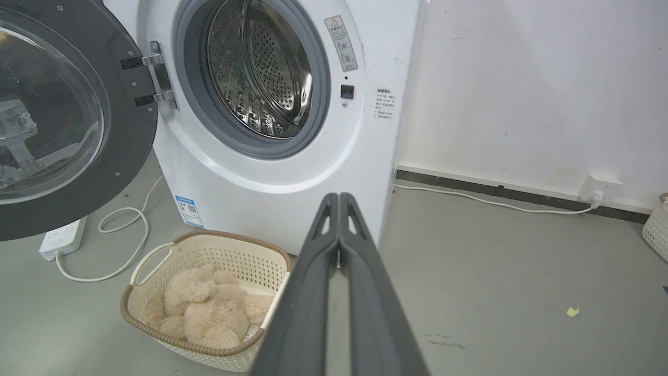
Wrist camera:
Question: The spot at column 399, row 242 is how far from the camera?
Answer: roughly 80.5 cm

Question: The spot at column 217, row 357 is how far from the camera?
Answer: roughly 41.0 cm

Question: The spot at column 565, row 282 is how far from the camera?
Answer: roughly 68.0 cm

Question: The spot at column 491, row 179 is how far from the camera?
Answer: roughly 96.5 cm

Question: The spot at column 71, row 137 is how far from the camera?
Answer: roughly 42.4 cm

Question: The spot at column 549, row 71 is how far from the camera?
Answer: roughly 73.5 cm

